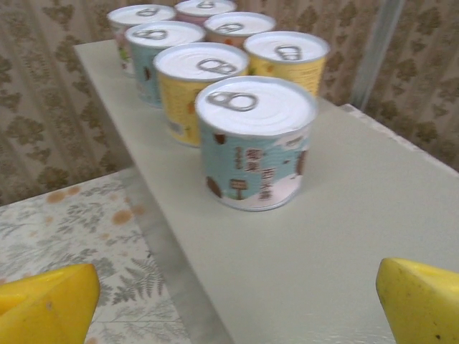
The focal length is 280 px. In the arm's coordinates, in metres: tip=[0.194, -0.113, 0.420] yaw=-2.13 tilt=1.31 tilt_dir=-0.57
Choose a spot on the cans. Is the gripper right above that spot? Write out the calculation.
Cans: at (256, 143)
Spot straight below the gripper: (234, 337)
Error right in the picture: about 0.012 m
Error up in the picture: about 0.076 m
Picture right, in the arm's axes = (cos(yaw), sin(yaw)) = (cos(-2.13), sin(-2.13)) = (-0.531, -0.848)
Picture up, in the arm's axes = (-sin(yaw), cos(yaw)) = (0.848, -0.531)
Move = error right * picture right + error up * picture up = 0.012 * (-0.531, -0.848) + 0.076 * (0.848, -0.531) = (0.058, -0.051) m
Goal = tip + move = (0.194, -0.113) + (0.058, -0.051) = (0.252, -0.164) m
Distance to move = sqrt(0.058^2 + (-0.051)^2) = 0.077 m
Lined up (within 0.02 m)? 0.077 >= 0.02, so no
